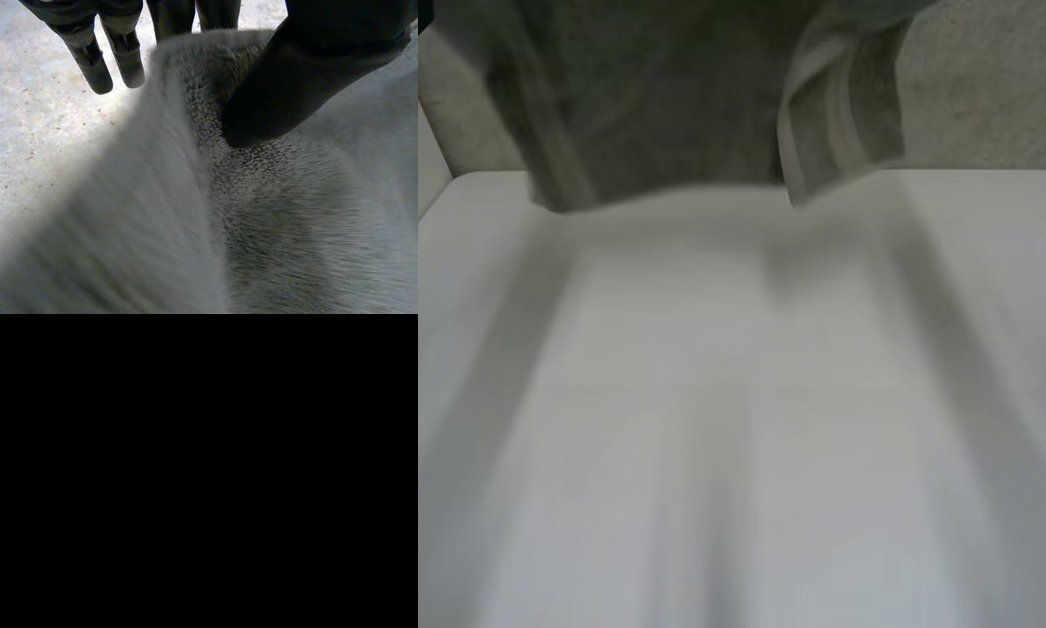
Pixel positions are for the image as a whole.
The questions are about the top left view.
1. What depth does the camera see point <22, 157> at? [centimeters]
55.7 centimeters
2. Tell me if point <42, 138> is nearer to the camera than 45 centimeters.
no
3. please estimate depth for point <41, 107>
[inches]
23.5 inches
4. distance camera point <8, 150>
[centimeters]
56.1 centimeters
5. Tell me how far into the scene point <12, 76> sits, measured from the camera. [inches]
24.2 inches
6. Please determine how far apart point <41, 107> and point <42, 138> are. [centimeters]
8.1 centimeters
